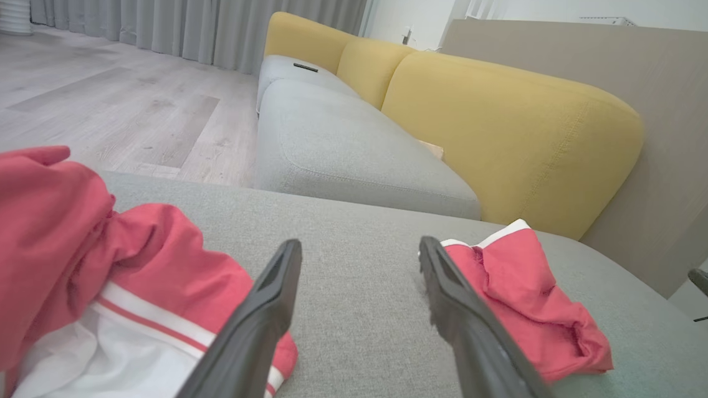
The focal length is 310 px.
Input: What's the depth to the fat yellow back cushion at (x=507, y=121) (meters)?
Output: Looks like 0.843 m.
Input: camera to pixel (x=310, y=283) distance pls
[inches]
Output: I'd estimate 10.5 in.
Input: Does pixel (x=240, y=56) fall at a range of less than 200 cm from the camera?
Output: No
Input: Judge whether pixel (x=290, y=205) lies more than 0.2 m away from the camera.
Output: Yes
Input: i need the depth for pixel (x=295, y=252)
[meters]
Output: Estimated at 0.097 m.
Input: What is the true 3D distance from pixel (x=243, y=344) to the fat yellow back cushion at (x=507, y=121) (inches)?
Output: Roughly 36.6 in in a straight line.
